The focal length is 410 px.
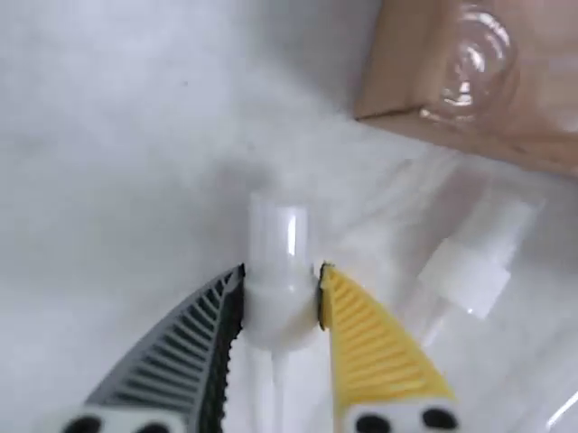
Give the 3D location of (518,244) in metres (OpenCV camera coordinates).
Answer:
(0.083, 0.010, 0.148)

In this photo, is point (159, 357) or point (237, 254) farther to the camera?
point (237, 254)

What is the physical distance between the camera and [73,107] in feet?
0.422

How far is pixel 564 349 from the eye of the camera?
0.156 metres

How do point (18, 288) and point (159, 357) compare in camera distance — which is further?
point (18, 288)

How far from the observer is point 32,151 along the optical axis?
12.9cm

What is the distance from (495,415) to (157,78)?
0.563 ft

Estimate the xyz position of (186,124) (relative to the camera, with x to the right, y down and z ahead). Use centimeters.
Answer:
(-3.4, -3.0, 13.2)

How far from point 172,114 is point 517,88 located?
0.377 ft

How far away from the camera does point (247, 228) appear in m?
0.138

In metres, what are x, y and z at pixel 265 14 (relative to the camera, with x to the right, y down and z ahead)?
(-0.008, -0.064, 0.131)

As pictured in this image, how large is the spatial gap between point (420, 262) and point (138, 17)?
123 mm

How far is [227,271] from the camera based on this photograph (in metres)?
0.139

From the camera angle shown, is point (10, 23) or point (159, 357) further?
point (10, 23)

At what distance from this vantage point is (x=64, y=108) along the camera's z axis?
0.128 metres

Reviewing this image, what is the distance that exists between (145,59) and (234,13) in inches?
1.24

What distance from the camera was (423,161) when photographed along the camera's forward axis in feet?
0.464

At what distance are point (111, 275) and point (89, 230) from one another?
0.65 inches

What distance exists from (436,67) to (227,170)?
76mm

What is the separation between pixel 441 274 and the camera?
140mm

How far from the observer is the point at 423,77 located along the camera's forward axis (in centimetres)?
8.0
